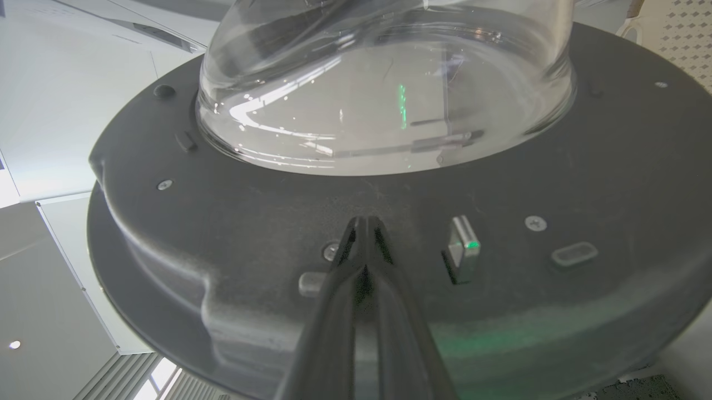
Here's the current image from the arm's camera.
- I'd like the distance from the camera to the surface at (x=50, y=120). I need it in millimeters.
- approx. 810 millimetres
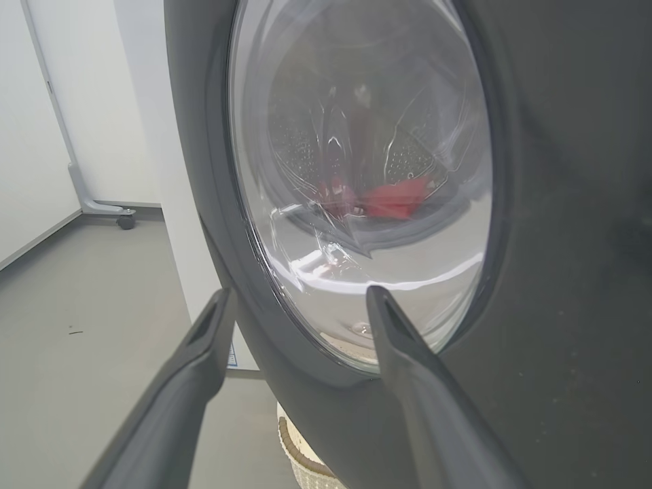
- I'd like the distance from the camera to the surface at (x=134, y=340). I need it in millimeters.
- approx. 558 millimetres
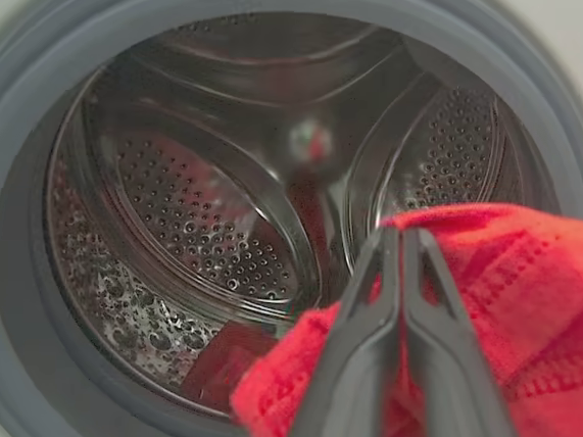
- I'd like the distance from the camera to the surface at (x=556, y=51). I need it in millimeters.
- approx. 202 millimetres
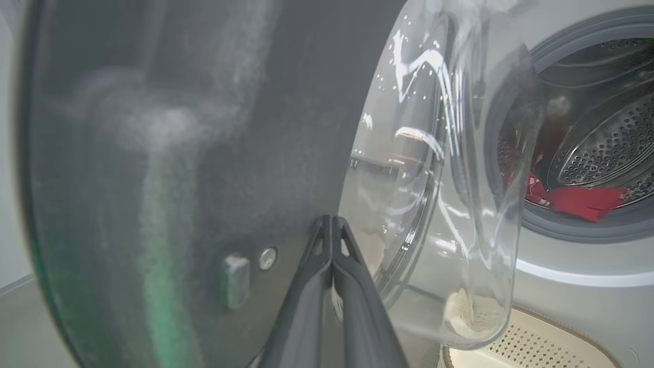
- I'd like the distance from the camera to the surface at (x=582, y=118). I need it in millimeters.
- approx. 369 millimetres
